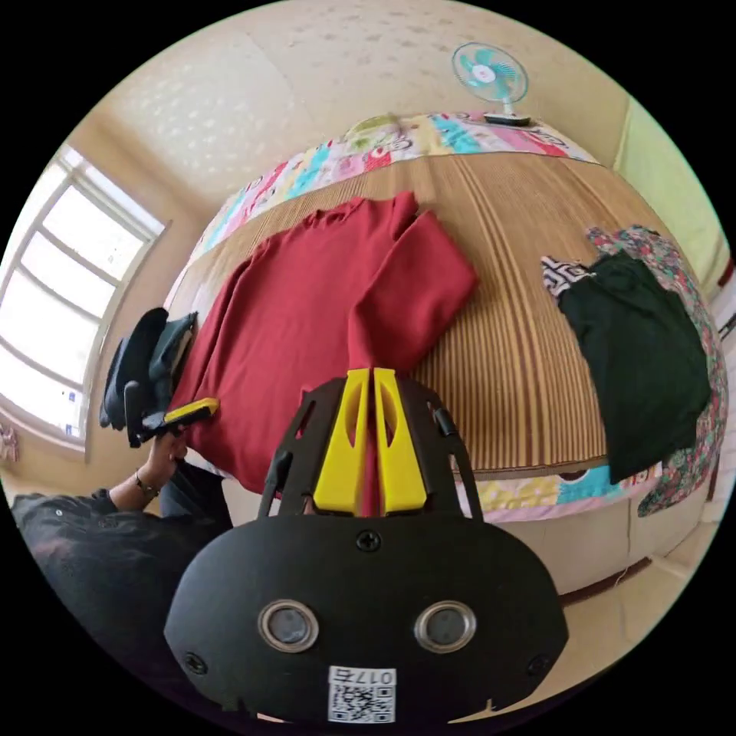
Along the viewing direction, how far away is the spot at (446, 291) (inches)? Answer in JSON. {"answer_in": 12.4}
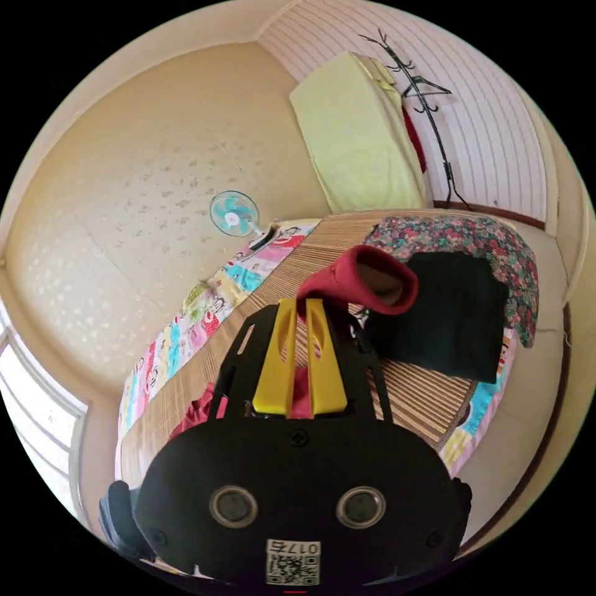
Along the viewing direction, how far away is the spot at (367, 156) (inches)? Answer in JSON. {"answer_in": 47.3}
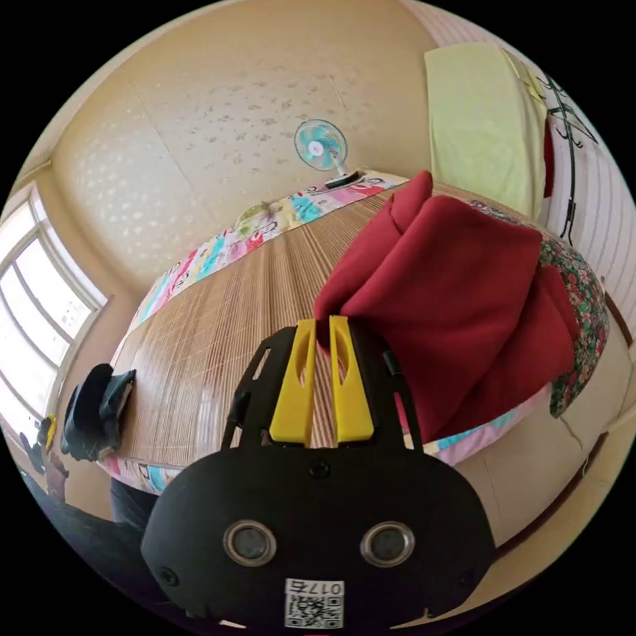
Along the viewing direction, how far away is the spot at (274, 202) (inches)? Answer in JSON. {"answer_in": 58.2}
